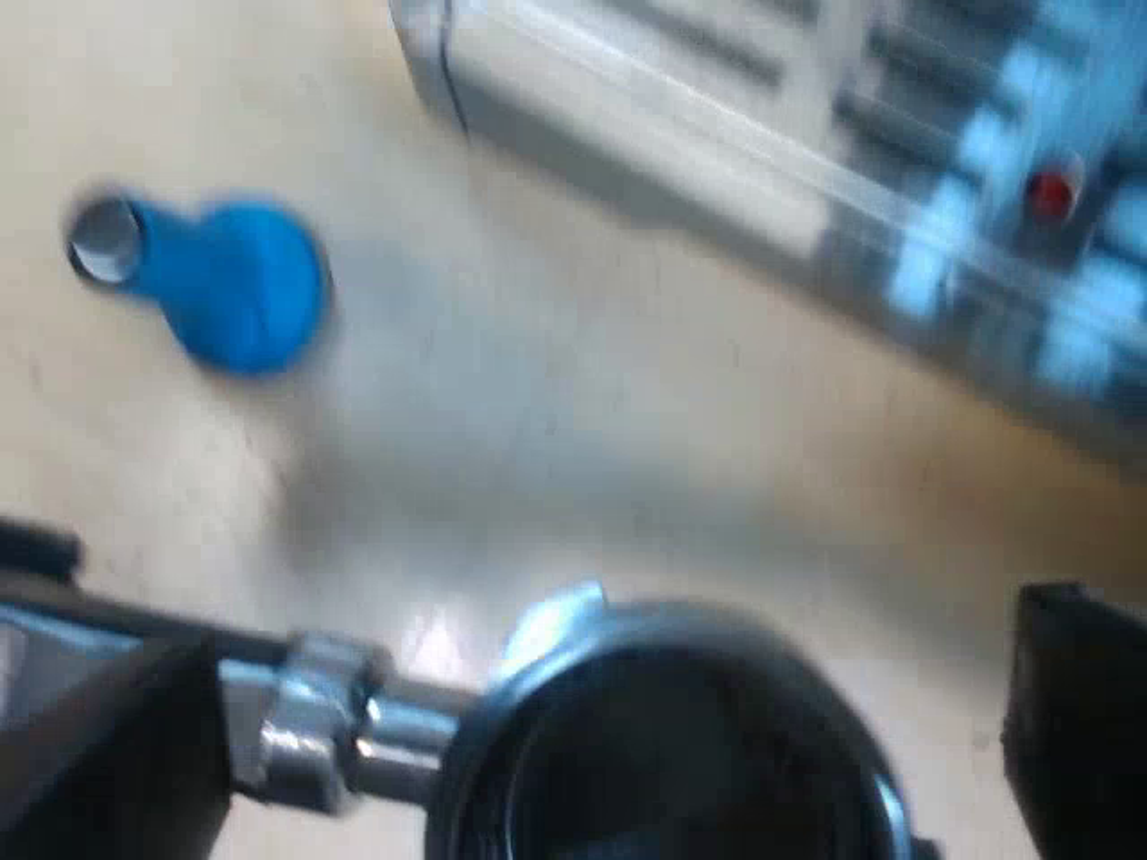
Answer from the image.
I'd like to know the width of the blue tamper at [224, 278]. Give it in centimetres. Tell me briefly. It's about 4.6 centimetres across.
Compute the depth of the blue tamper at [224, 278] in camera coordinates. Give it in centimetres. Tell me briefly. Roughly 29.8 centimetres from the viewpoint.
